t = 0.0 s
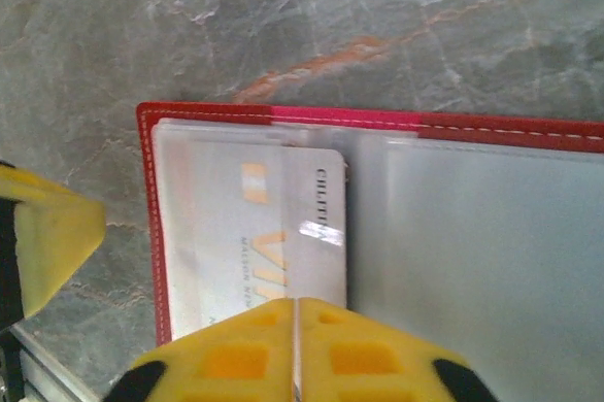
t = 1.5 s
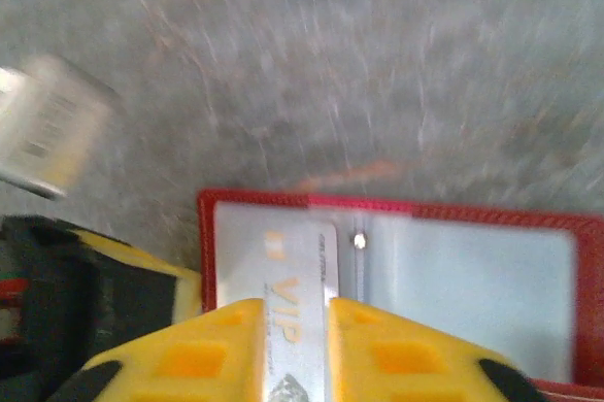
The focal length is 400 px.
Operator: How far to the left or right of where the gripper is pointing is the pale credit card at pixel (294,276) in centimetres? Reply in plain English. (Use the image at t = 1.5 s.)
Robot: Looks like 0.1 centimeters to the left.
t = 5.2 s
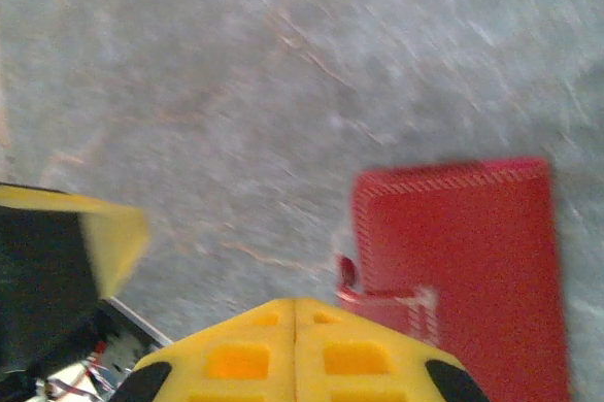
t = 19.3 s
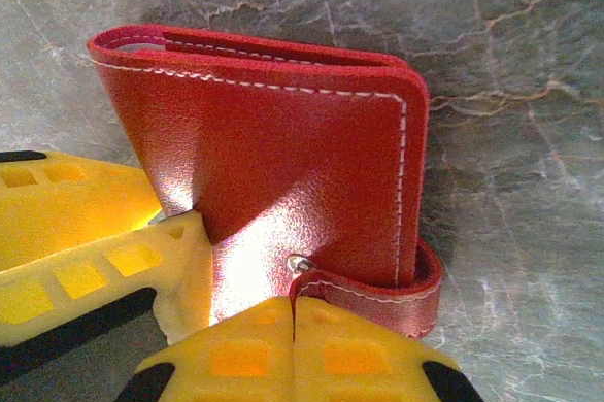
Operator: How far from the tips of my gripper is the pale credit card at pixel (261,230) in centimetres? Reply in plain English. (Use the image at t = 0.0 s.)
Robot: 3.1 centimeters from the fingertips.
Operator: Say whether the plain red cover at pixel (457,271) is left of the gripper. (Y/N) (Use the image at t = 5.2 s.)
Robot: N
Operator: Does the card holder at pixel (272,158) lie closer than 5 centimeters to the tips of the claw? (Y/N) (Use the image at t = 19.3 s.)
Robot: Y
